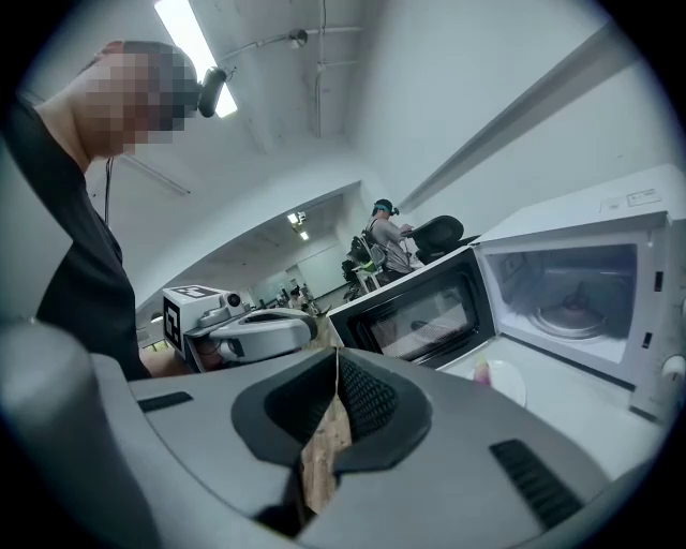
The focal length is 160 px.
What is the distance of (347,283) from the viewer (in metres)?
4.957

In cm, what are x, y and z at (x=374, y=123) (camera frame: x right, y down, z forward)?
(41.5, -181.2, 156.0)

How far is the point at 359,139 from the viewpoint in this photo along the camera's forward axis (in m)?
2.029

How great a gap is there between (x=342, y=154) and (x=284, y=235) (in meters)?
2.804

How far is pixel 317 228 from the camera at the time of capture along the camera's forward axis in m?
4.579

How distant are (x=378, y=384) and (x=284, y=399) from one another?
0.045 meters

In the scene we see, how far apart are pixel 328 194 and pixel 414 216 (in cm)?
132.4

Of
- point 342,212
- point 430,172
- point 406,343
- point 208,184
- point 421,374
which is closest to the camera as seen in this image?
point 421,374

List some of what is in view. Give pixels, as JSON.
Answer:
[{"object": "turntable", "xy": [568, 316]}]

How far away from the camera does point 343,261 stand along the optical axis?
4728 millimetres

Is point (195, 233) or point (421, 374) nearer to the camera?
point (421, 374)

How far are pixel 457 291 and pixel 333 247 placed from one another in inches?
175.52

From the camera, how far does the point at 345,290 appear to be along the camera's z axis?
15.981 ft

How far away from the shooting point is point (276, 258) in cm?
437.7

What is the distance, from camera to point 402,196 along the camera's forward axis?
1.943 metres

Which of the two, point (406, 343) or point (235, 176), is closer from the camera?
point (406, 343)

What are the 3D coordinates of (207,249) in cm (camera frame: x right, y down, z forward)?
(-209.4, -34.5, 211.0)

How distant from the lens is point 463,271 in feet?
0.990
